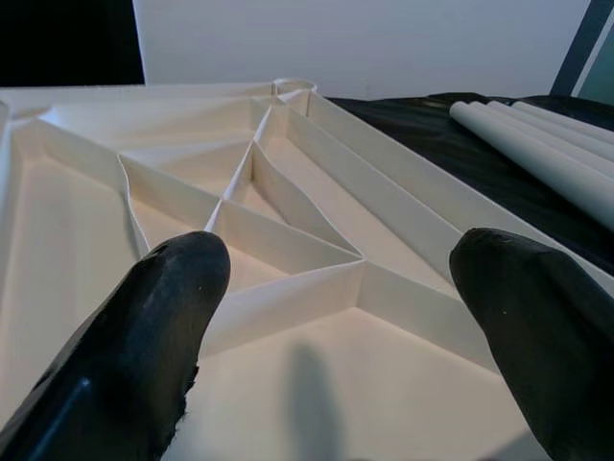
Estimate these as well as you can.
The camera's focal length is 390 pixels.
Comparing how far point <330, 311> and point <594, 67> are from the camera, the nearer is point <330, 311>.
